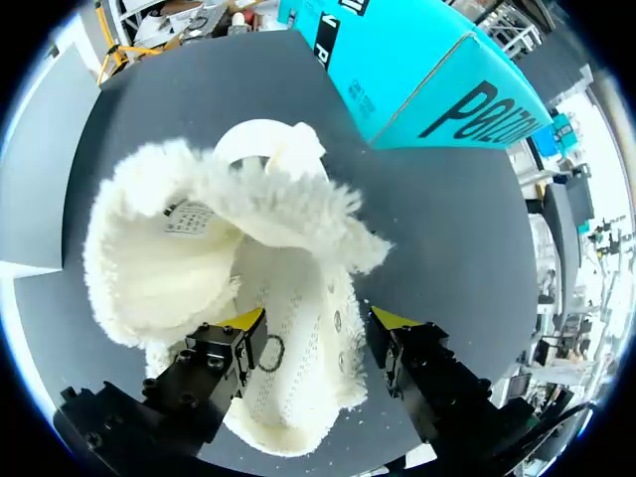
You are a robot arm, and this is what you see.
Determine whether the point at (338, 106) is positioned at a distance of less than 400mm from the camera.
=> yes
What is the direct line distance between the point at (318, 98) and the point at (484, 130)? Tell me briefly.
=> Looks like 222mm.
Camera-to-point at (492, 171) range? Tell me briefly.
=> Looks like 260mm.
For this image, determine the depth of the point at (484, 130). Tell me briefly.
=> Around 189mm.
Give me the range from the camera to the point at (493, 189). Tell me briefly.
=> Roughly 251mm.
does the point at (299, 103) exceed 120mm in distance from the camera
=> yes
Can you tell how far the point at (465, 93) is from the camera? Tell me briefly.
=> Roughly 111mm.
